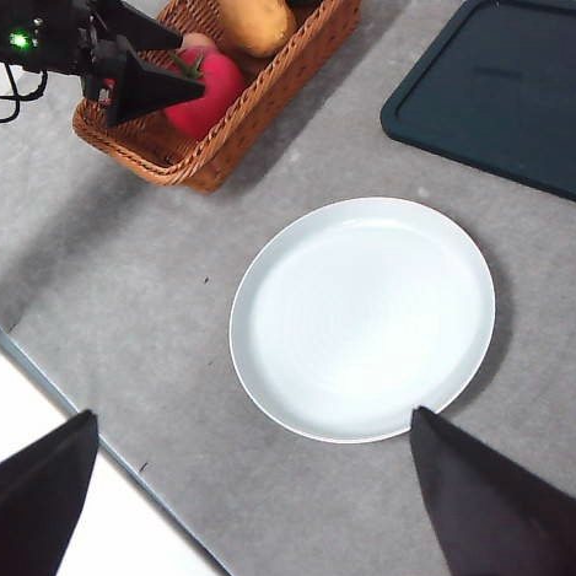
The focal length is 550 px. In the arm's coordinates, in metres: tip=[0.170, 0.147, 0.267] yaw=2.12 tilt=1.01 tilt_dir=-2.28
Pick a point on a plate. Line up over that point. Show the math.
Plate: at (362, 313)
Going straight down, the gripper lands at: (443, 562)
Offset right in the image ≈ -0.027 m
Offset up in the image ≈ 0.161 m
Image right, in the arm's axes = (cos(yaw), sin(yaw)) = (cos(2.12), sin(2.12)) = (-0.522, 0.853)
Image up, in the arm's axes = (-sin(yaw), cos(yaw)) = (-0.853, -0.522)
Move = offset right * image right + offset up * image up = -0.027 * (-0.522, 0.853) + 0.161 * (-0.853, -0.522) = (-0.123, -0.107) m
Goal = tip + move = (0.170, 0.147) + (-0.123, -0.107) = (0.047, 0.040) m
Length of the move = sqrt((-0.123)^2 + (-0.107)^2) = 0.163 m
Lined up before the move (within 0.02 m)? 0.163 >= 0.02, so no
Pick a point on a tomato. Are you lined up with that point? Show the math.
Tomato: at (204, 64)
Going straight down, the gripper lands at: (443, 562)
Offset right in the image ≈ -0.123 m
Offset up in the image ≈ 0.391 m
Image right, in the arm's axes = (cos(yaw), sin(yaw)) = (cos(2.12), sin(2.12)) = (-0.522, 0.853)
Image up, in the arm's axes = (-sin(yaw), cos(yaw)) = (-0.853, -0.522)
Move = offset right * image right + offset up * image up = -0.123 * (-0.522, 0.853) + 0.391 * (-0.853, -0.522) = (-0.269, -0.309) m
Goal = tip + move = (0.170, 0.147) + (-0.269, -0.309) = (-0.099, -0.162) m
Length of the move = sqrt((-0.269)^2 + (-0.309)^2) = 0.410 m
Lined up (within 0.02 m)? 0.410 >= 0.02, so no
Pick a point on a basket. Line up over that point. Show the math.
Basket: at (210, 156)
Going straight down, the gripper lands at: (443, 562)
Offset right in the image ≈ -0.124 m
Offset up in the image ≈ 0.300 m
Image right, in the arm's axes = (cos(yaw), sin(yaw)) = (cos(2.12), sin(2.12)) = (-0.522, 0.853)
Image up, in the arm's axes = (-sin(yaw), cos(yaw)) = (-0.853, -0.522)
Move = offset right * image right + offset up * image up = -0.124 * (-0.522, 0.853) + 0.300 * (-0.853, -0.522) = (-0.191, -0.262) m
Goal = tip + move = (0.170, 0.147) + (-0.191, -0.262) = (-0.021, -0.115) m
Length of the move = sqrt((-0.191)^2 + (-0.262)^2) = 0.324 m
Lined up before the move (within 0.02 m)? 0.324 >= 0.02, so no
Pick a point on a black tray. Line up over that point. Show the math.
Black tray: at (521, 92)
Going straight down, the gripper lands at: (443, 562)
Offset right in the image ≈ 0.114 m
Offset up in the image ≈ 0.317 m
Image right, in the arm's axes = (cos(yaw), sin(yaw)) = (cos(2.12), sin(2.12)) = (-0.522, 0.853)
Image up, in the arm's axes = (-sin(yaw), cos(yaw)) = (-0.853, -0.522)
Move = offset right * image right + offset up * image up = 0.114 * (-0.522, 0.853) + 0.317 * (-0.853, -0.522) = (-0.330, -0.068) m
Goal = tip + move = (0.170, 0.147) + (-0.330, -0.068) = (-0.160, 0.079) m
Length of the move = sqrt((-0.330)^2 + (-0.068)^2) = 0.337 m
Lined up before the move (within 0.02 m)? 0.337 >= 0.02, so no
